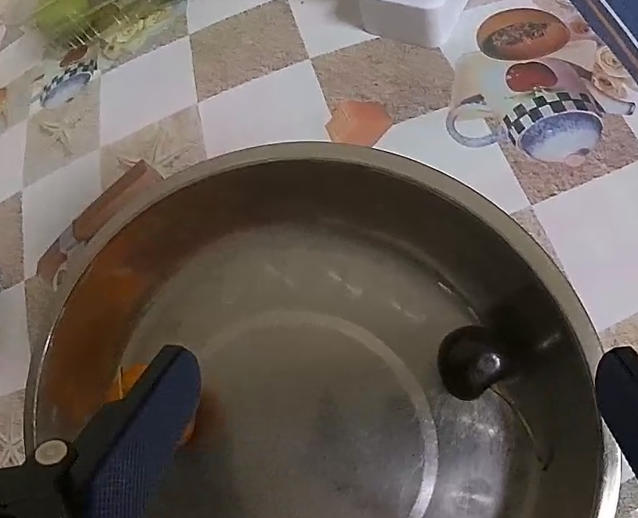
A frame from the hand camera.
the spot at column 226, row 90 vs the spot at column 491, row 81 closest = spot at column 491, row 81
deeper of the spot at column 530, row 427 and the spot at column 433, row 74 = spot at column 433, row 74
estimated 3D distance, the spot at column 491, row 81 to the spot at column 530, row 427 (metres) = 0.16
